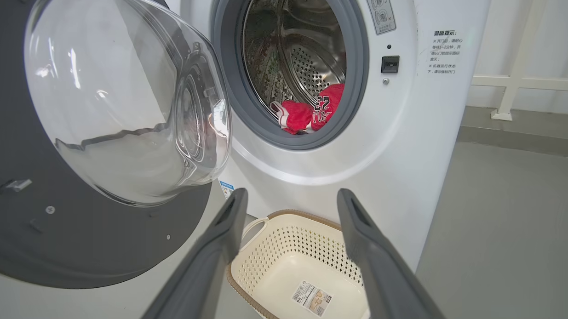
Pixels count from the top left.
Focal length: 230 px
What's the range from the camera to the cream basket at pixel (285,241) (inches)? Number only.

23.8

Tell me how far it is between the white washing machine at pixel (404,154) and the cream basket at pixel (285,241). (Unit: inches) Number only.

15.5

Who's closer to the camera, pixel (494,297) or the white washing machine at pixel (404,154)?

white washing machine at pixel (404,154)

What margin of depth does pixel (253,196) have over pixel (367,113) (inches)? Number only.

11.8

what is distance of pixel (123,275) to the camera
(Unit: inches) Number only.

10.2

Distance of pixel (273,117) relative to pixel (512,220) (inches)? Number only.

29.0

